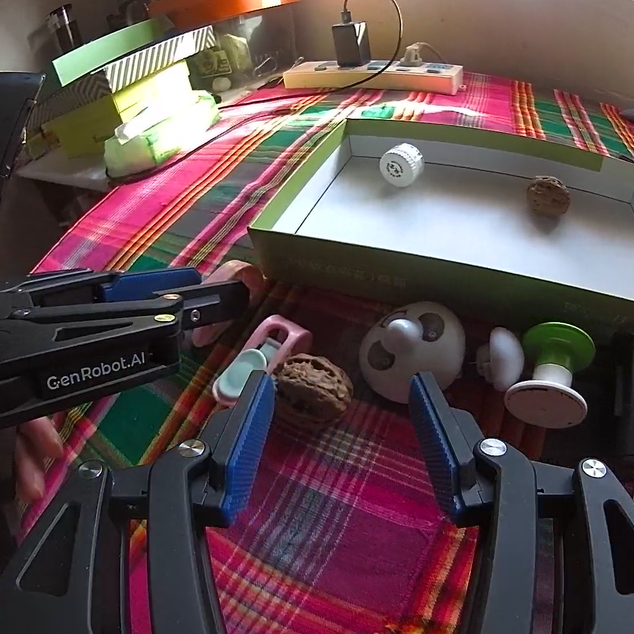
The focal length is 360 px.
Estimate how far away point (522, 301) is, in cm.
13.7
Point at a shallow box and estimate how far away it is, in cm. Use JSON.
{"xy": [460, 238], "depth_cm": 19.8}
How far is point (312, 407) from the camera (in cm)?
12.3
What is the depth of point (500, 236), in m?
0.20
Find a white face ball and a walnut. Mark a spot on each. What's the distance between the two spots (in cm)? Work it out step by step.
White face ball: at (422, 336), depth ≈ 13.4 cm
Walnut: at (313, 388), depth ≈ 12.1 cm
Difference across the image ≈ 4.4 cm
Depth difference = 13.4 - 12.1 = 1.3 cm
Total distance = √(difference across the image² + depth difference²) = √(4.4² + 1.3²) = 4.6 cm
